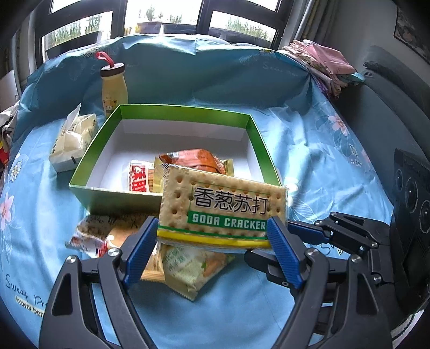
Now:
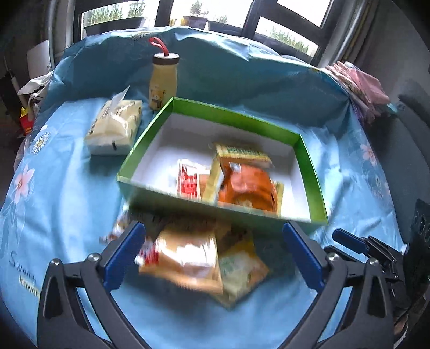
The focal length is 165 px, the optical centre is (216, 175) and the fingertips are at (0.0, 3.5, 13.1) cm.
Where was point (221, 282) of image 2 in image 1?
[160, 269]
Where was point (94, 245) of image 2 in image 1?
[65, 251]
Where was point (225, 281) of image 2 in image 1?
[177, 271]
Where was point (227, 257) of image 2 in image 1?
[175, 246]
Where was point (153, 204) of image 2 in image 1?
[108, 206]
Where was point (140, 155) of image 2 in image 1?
[92, 163]
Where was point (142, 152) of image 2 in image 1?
[94, 160]
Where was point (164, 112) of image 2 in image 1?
[111, 120]
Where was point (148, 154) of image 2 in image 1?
[103, 161]
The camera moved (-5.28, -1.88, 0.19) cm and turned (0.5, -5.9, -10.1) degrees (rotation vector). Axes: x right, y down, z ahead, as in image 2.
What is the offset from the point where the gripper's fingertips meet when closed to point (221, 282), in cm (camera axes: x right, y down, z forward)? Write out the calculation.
Match in image 1: (160, 269)
Lens distortion: too large to triangulate
Depth by eye: about 12.1 cm
Right of the camera: about 0.4 cm
Down from the camera: about 9.3 cm
From the fingertips = (right, down, depth) - fingertips = (0.4, 9.3, 12.1) - (0.0, 3.5, 13.1) = (0.4, 5.8, -1.0) cm
Would closing now pinch that exact spot? no
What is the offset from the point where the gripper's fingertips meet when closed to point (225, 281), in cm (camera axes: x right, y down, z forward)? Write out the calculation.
Match in image 1: (177, 271)
Lens distortion: too large to triangulate
Depth by eye: about 15.4 cm
Right of the camera: about 1.0 cm
Down from the camera: about 11.6 cm
From the fingertips = (right, down, depth) - fingertips = (1.0, 11.6, 15.4) - (0.0, 3.5, 13.1) = (1.0, 8.1, 2.3) cm
Would closing now pinch that exact spot? no
